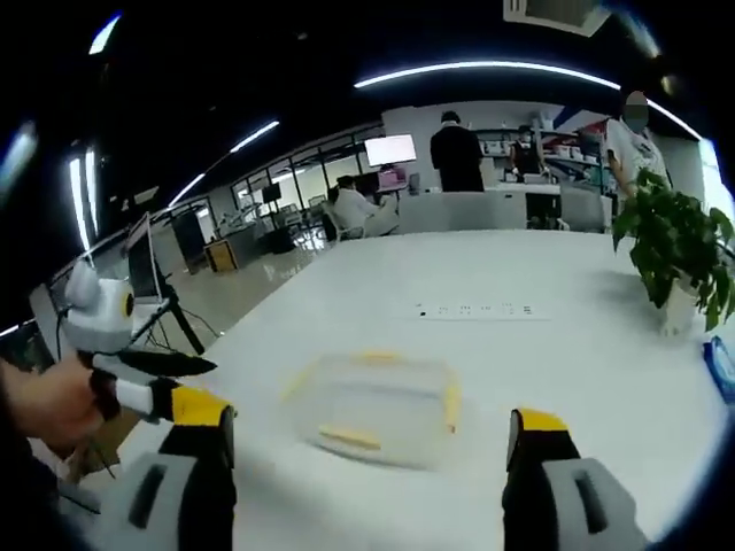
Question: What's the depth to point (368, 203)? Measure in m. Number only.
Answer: 2.39

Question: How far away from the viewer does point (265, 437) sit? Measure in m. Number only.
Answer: 0.27

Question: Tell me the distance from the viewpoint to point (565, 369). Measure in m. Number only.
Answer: 0.25

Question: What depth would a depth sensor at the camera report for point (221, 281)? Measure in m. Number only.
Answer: 4.10

